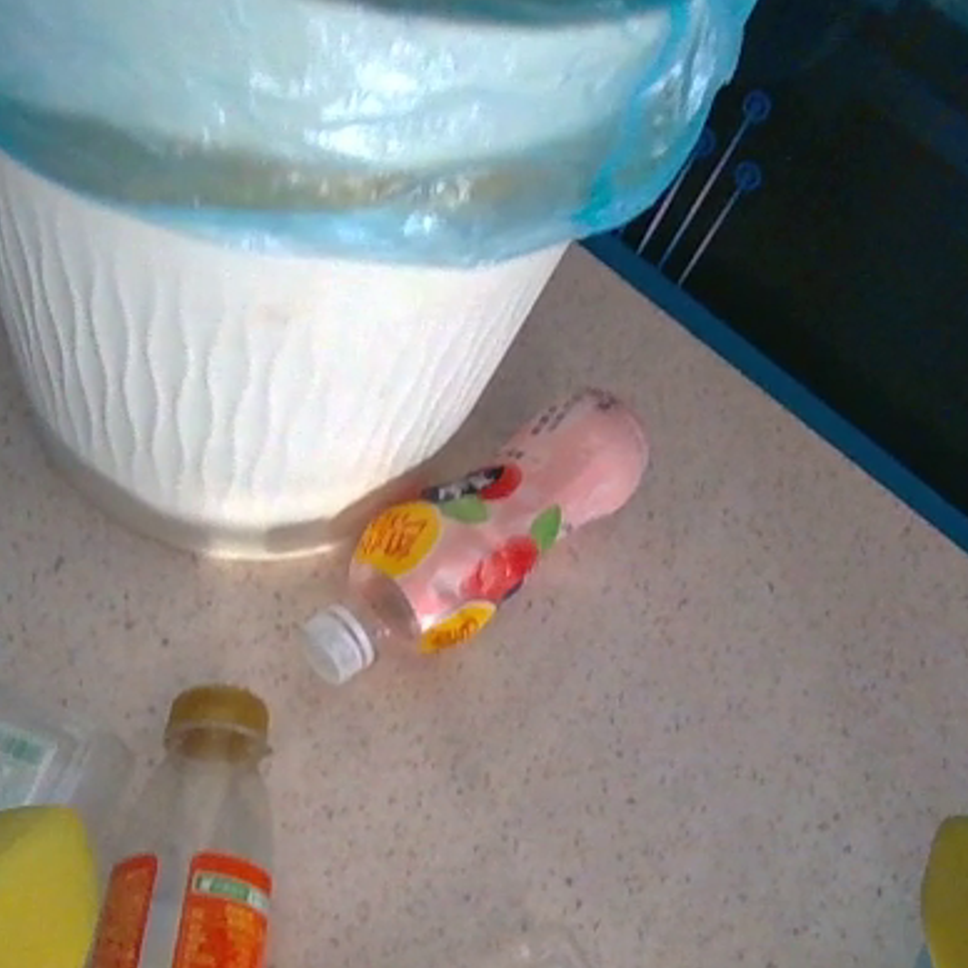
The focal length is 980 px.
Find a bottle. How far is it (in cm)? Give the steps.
Location: (445, 557)
Opposite edges: (440, 488), (508, 595)
Size in the image = sqrt((508 - 440)^2 + (595 - 488)^2) = 127 px
Actual size: about 5.8 cm
Depth = focal length * actual size / size in the image = 980 * 5.8 / 127 = 44.8 cm
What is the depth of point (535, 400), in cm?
57.5
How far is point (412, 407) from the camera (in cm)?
38.3
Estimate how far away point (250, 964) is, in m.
0.330
